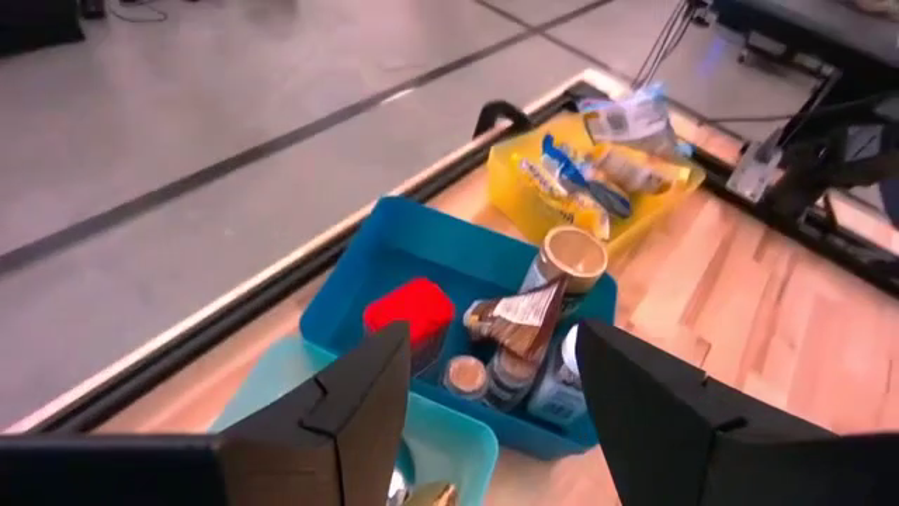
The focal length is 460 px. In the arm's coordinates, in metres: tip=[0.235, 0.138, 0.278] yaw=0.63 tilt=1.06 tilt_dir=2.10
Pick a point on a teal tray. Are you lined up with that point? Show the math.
Teal tray: at (413, 243)
Going straight down, the gripper lands: below the picture
Error right in the picture ~ -0.008 m
Error up in the picture ~ 0.278 m
Picture right, in the arm's axes = (cos(yaw), sin(yaw)) = (cos(0.63), sin(0.63)) = (0.808, 0.589)
Picture up, in the arm's axes = (-sin(yaw), cos(yaw)) = (-0.589, 0.808)
Move = error right * picture right + error up * picture up = -0.008 * (0.808, 0.589) + 0.278 * (-0.589, 0.808) = (-0.170, 0.220) m
New position = tip + move = (0.235, 0.138) + (-0.170, 0.220) = (0.065, 0.358) m
Length of the move = sqrt((-0.170)**2 + 0.220**2) = 0.278 m
Lined up (within 0.02 m)? 0.278 >= 0.02, so no
